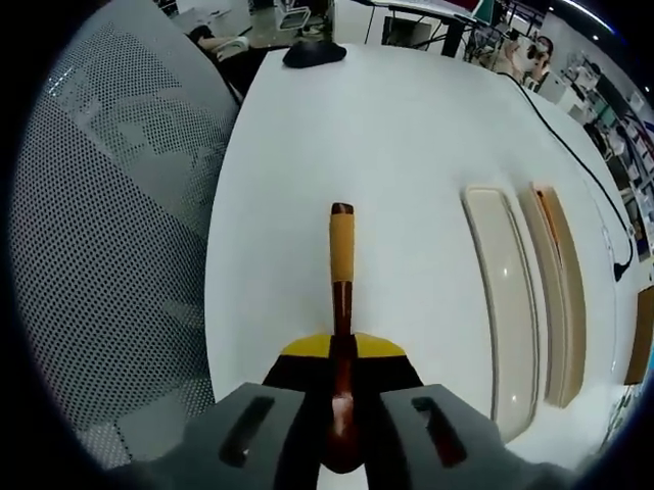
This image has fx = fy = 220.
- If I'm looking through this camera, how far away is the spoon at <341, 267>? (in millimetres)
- The spoon at <341, 267> sits about 132 millimetres away.
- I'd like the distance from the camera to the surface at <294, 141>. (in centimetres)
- About 18.2 centimetres from the camera.
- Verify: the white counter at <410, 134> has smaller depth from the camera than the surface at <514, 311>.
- No
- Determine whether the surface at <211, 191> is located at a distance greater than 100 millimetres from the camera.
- Yes
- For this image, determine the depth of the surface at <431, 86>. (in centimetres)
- Depth: 23.5 centimetres.
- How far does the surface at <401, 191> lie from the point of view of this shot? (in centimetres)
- Somewhere near 16.2 centimetres.
